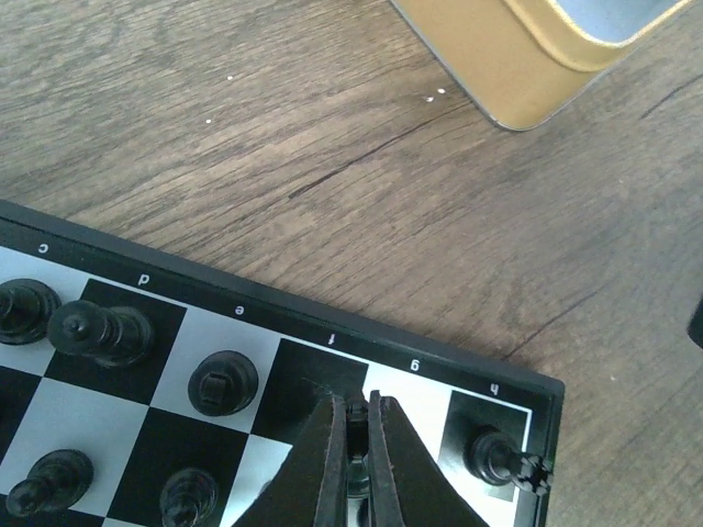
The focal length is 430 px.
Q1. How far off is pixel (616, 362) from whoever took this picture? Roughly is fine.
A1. 19 cm.

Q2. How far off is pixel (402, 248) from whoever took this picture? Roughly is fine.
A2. 18 cm.

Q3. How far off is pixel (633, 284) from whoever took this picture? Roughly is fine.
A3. 20 cm.

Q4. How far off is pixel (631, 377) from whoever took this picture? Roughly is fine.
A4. 19 cm.

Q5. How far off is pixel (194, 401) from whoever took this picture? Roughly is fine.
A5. 13 cm.

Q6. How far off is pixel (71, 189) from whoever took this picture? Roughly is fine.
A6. 16 cm.

